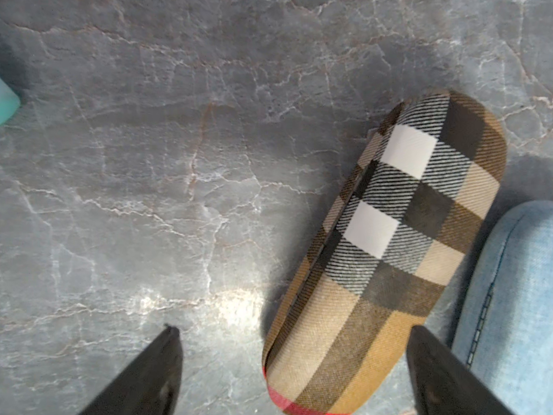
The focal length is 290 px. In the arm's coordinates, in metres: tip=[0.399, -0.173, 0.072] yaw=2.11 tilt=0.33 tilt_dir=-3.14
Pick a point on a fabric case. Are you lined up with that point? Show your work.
Fabric case: at (529, 305)
Going straight down, the gripper lands at: (269, 264)
Gap right in the picture ≈ 0.119 m
Gap up in the picture ≈ -0.012 m
Picture right, in the arm's axes = (cos(yaw), sin(yaw)) = (cos(2.11), sin(2.11)) = (-0.513, 0.858)
Picture up, in the arm's axes = (-sin(yaw), cos(yaw)) = (-0.858, -0.513)
Move = gap right × picture right + gap up × picture up = 0.119 × (-0.513, 0.858) + (-0.012) × (-0.858, -0.513) = (-0.051, 0.108) m
New position = tip + move = (0.399, -0.173) + (-0.051, 0.108) = (0.348, -0.065) m
Distance to move = √((-0.051)² + 0.108²) = 0.119 m
Lined up (within 0.02 m)? 0.119 ≥ 0.02, so no
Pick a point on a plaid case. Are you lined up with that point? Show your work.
Plaid case: at (398, 248)
Going straight down, the gripper lands at: (269, 264)
Gap right in the picture ≈ 0.047 m
Gap up in the picture ≈ 0.022 m
Picture right, in the arm's axes = (cos(yaw), sin(yaw)) = (cos(2.11), sin(2.11)) = (-0.513, 0.858)
Picture up, in the arm's axes = (-sin(yaw), cos(yaw)) = (-0.858, -0.513)
Move = gap right × picture right + gap up × picture up = 0.047 × (-0.513, 0.858) + 0.022 × (-0.858, -0.513) = (-0.043, 0.029) m
New position = tip + move = (0.399, -0.173) + (-0.043, 0.029) = (0.356, -0.144) m
Distance to move = √((-0.043)² + 0.029²) = 0.052 m
Lined up (within 0.02 m)? 0.052 ≥ 0.02, so no
